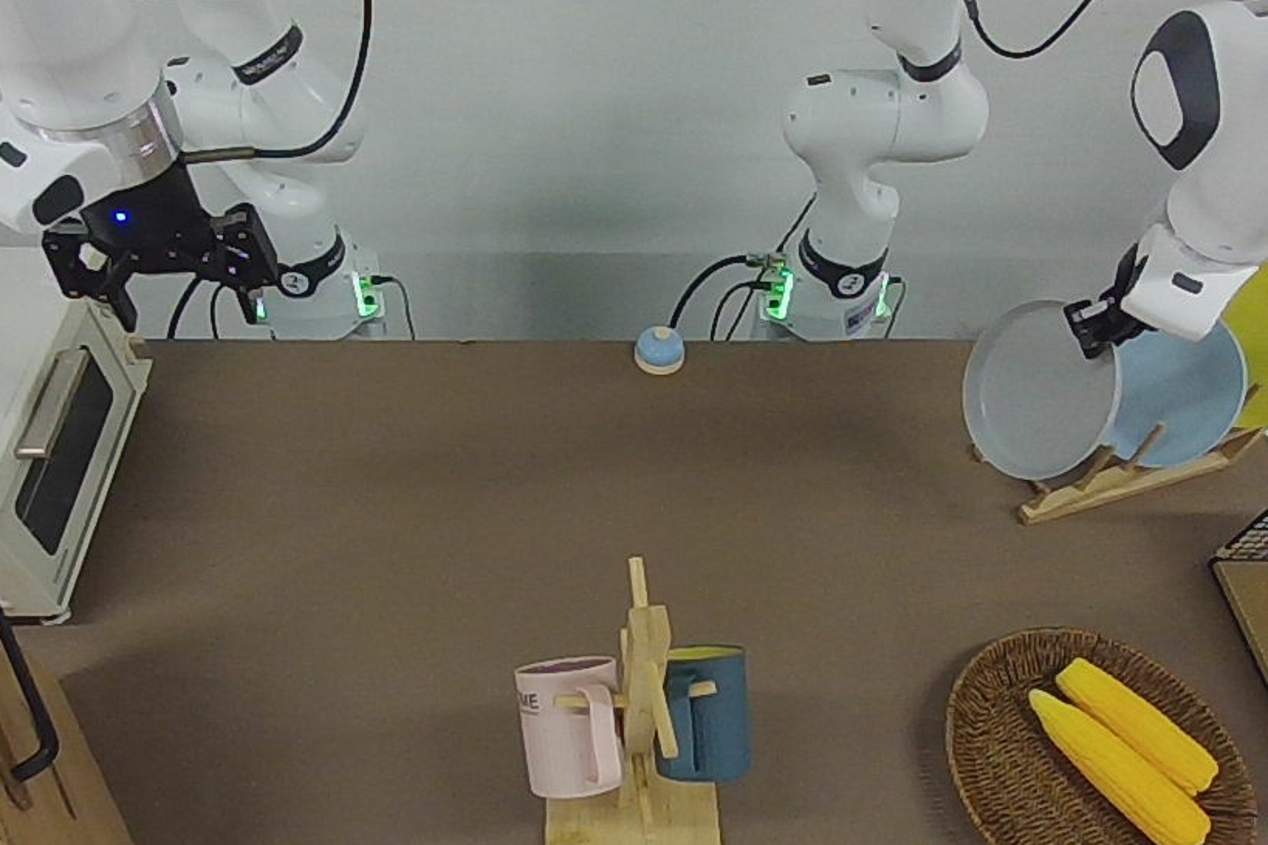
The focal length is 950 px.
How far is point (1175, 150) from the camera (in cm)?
68.9
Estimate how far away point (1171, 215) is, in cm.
72.2
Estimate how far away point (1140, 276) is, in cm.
73.8
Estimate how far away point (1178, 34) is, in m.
0.672
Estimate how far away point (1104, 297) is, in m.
0.840
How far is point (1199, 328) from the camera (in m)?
0.727
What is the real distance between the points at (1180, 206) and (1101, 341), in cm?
19.8
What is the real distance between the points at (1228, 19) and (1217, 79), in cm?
4.4
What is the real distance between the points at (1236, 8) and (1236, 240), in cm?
15.8
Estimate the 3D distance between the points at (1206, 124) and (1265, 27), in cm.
6.8
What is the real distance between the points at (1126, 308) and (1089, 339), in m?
0.142
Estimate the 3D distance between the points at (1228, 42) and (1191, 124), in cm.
5.4
